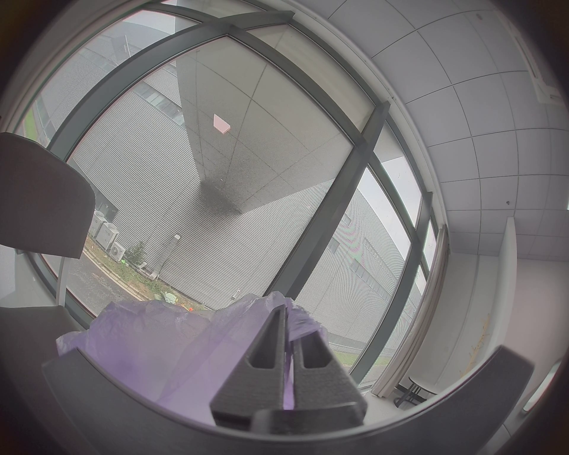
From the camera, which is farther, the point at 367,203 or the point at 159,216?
the point at 367,203

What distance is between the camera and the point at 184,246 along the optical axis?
1.974 feet

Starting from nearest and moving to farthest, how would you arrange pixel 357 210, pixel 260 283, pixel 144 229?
pixel 144 229 < pixel 260 283 < pixel 357 210

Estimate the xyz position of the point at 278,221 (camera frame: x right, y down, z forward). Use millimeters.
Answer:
(-37, -33, 799)

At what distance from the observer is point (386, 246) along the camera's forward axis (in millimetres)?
1246

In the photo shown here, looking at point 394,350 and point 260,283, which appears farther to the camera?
point 394,350

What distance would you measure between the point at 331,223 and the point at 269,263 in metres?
0.38

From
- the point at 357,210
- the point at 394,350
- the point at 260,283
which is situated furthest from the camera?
the point at 394,350

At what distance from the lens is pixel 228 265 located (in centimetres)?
68.8

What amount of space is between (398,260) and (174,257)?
72.56 inches

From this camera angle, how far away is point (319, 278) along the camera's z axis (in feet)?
2.98

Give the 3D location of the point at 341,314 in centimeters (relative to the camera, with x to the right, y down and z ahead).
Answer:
(41.5, 63.3, 99.8)

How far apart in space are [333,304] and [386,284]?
0.71 meters

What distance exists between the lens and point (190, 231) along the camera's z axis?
2.017 ft

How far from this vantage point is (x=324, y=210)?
0.85 m

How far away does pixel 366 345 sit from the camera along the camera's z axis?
3.847 ft

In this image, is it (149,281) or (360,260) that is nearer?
(149,281)

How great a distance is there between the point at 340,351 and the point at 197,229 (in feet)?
4.51

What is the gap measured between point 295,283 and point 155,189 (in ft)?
2.64

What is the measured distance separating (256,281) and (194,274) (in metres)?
0.30

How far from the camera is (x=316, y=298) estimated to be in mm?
897

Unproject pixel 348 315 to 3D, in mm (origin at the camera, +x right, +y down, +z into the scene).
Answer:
(480, 672, 1029)

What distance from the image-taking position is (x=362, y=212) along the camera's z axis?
109.2 centimetres
